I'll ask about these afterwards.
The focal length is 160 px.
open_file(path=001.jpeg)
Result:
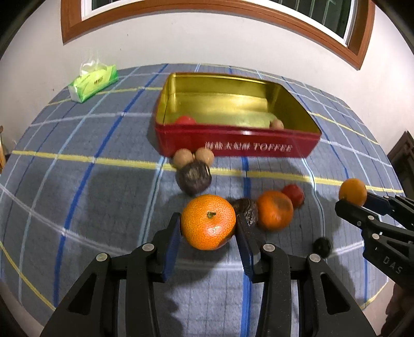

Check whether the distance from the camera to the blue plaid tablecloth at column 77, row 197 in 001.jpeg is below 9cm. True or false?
False

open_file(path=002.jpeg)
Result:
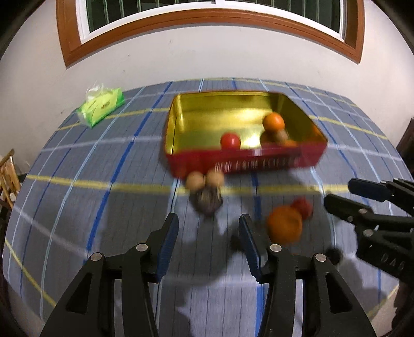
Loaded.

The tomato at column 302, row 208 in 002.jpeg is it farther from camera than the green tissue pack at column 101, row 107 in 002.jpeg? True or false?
False

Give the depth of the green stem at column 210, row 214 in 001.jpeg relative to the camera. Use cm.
10.2cm

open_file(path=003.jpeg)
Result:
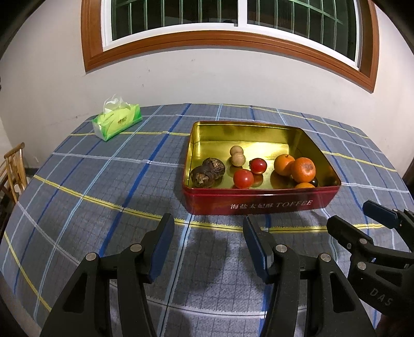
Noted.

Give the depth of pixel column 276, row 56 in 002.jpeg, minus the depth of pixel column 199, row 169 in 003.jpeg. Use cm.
26.6cm

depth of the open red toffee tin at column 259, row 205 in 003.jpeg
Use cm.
19.2cm

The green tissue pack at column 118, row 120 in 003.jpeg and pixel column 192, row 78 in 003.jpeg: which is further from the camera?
Pixel column 192, row 78 in 003.jpeg

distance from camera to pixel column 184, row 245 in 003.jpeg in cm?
17.8cm

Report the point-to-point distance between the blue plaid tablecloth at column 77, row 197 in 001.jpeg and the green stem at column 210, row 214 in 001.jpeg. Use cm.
17.5cm

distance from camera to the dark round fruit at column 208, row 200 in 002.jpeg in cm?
17.0cm

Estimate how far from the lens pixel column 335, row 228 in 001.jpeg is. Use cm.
15.6cm

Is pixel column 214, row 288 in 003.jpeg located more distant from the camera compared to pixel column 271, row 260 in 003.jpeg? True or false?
True

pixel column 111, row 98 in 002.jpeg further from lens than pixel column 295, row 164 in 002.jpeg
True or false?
True

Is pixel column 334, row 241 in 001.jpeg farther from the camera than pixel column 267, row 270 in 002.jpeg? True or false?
True

